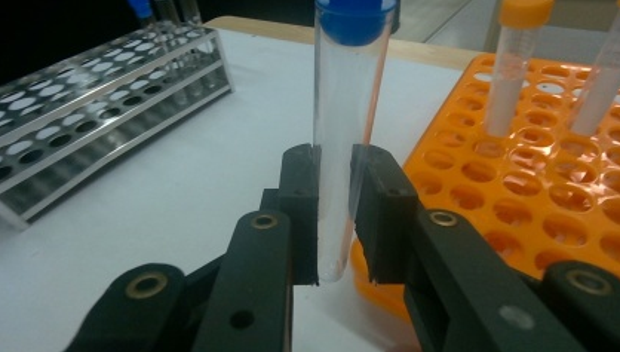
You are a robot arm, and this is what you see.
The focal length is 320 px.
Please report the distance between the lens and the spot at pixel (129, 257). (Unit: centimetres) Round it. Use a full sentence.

From the viewpoint of this photo, the spot at pixel (129, 257) is 23 cm away.

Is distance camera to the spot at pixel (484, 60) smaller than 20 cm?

no

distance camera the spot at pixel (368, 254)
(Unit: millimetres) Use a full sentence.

The camera sees the spot at pixel (368, 254) at a depth of 87 mm.

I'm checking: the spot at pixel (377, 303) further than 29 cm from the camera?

no

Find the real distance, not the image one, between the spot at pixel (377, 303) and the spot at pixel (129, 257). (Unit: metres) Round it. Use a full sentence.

Taking depth into account, the spot at pixel (377, 303) and the spot at pixel (129, 257) are 0.18 m apart.

